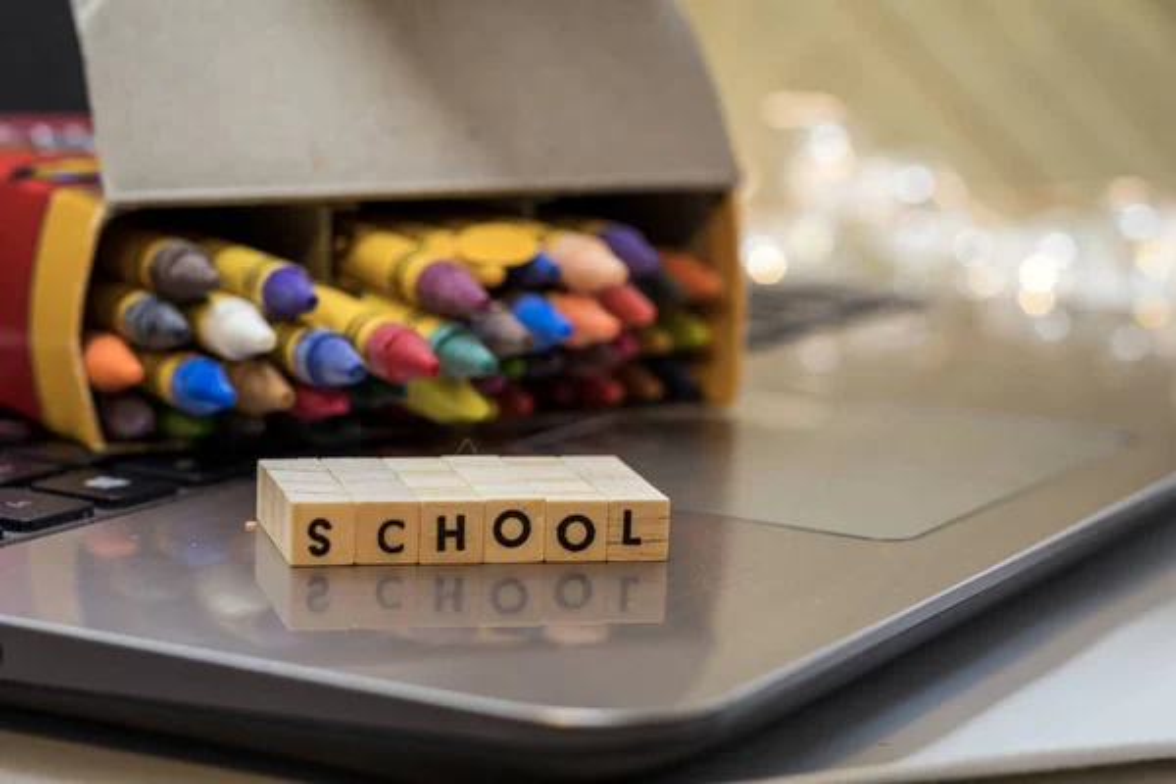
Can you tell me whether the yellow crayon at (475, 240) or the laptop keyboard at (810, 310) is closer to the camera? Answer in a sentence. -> The yellow crayon is nearer.
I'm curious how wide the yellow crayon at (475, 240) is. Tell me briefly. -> Roughly 0.7 centimeters.
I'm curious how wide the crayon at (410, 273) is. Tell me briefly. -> Around 0.8 centimeters across.
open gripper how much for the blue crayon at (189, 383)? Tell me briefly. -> Approximately 0.8 centimeters.
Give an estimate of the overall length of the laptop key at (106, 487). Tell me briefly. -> About 1.8 centimeters, I think.
